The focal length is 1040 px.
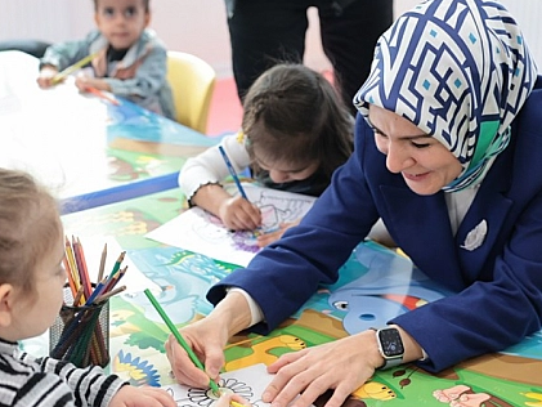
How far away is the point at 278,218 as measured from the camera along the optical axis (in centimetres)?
207

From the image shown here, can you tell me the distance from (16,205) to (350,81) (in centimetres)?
161

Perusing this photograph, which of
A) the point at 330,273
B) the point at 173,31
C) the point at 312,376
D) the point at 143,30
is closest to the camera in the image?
the point at 312,376

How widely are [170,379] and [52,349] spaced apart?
0.17m

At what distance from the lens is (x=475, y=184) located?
1.66 meters

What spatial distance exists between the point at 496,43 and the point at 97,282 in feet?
2.18

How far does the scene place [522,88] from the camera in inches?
61.1

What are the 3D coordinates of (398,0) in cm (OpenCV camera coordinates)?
(64, -101, 521)

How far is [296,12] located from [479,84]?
1.15 meters

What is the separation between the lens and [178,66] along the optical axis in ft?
9.88

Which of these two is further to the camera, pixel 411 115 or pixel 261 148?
pixel 261 148

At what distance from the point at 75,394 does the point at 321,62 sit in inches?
170

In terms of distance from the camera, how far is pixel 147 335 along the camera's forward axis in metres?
1.60

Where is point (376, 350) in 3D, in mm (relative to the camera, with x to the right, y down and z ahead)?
(152, 212, 1492)

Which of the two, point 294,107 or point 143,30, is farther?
point 143,30

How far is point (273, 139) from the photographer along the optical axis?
82.2 inches

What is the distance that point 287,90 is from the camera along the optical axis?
210cm

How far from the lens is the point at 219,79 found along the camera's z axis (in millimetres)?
5282

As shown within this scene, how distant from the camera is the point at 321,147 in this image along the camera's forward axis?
212cm

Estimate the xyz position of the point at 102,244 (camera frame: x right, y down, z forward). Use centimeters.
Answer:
(-31, 7, 191)

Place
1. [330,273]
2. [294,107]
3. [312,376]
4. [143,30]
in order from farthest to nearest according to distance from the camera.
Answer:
[143,30]
[294,107]
[330,273]
[312,376]

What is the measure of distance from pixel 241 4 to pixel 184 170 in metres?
0.60

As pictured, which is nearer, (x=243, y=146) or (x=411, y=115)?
(x=411, y=115)
